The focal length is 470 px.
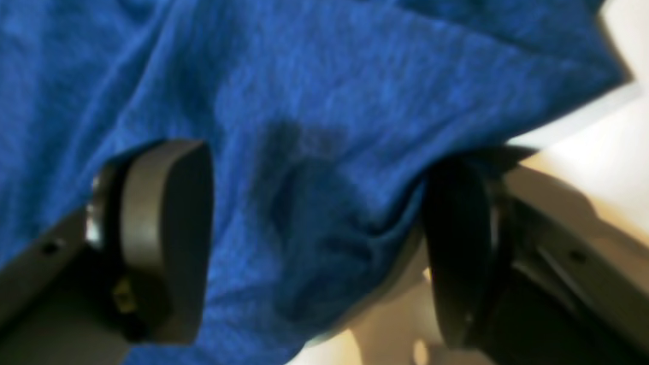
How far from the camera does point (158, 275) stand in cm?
7.8

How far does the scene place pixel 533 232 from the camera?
0.08m

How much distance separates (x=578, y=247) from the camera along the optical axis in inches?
2.86

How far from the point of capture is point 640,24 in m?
0.09

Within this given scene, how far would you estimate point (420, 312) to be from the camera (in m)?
0.11

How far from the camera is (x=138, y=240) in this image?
0.08 meters

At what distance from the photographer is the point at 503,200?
7.8 cm

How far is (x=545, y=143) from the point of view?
0.09 meters

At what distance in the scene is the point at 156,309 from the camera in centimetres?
8.1
